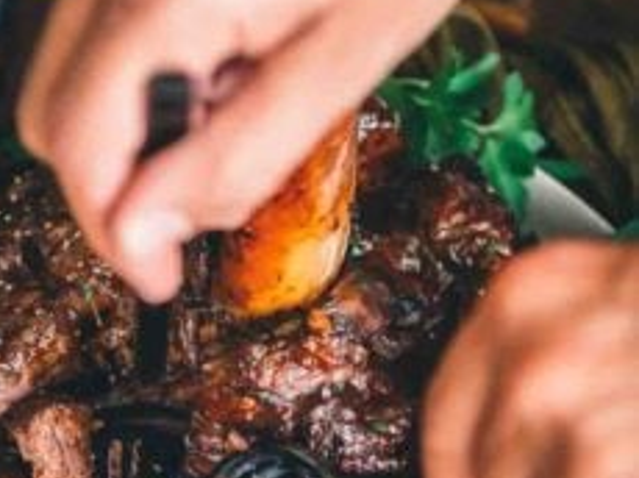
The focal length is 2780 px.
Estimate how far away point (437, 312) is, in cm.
91.6
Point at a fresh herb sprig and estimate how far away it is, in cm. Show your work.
Position in the image: (473, 120)
Edge pixels: (395, 76), (537, 162)
Span in pixels = sqrt((537 - 395)^2 + (162 - 76)^2) = 166 px
True span ≈ 6.0 cm
Distance from the camera = focal length * true span / span in pixels = 2780 * 6.0 / 166 = 100.5 cm
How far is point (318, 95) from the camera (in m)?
0.689
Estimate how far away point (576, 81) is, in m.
1.093
